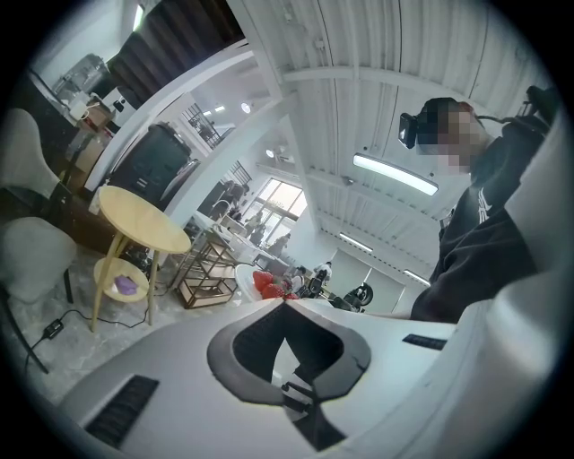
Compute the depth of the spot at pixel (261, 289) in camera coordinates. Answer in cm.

Along the camera's viewing axis, the spot at pixel (261, 289) is 18.8 cm out.

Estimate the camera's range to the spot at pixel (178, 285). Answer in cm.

Relative to the camera, the spot at pixel (178, 285) sits at a depth of 109.4 cm.

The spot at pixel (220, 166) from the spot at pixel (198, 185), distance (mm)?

The vector from the spot at pixel (220, 166) to the spot at pixel (198, 185) has a length of 294 mm.

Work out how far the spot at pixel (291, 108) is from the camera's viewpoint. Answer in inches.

The depth of the spot at pixel (291, 108) is 60.6 in.

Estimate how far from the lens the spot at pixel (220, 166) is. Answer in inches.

Looking through the camera, the spot at pixel (220, 166) is about 48.8 in away.

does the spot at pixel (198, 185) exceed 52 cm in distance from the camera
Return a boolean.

True

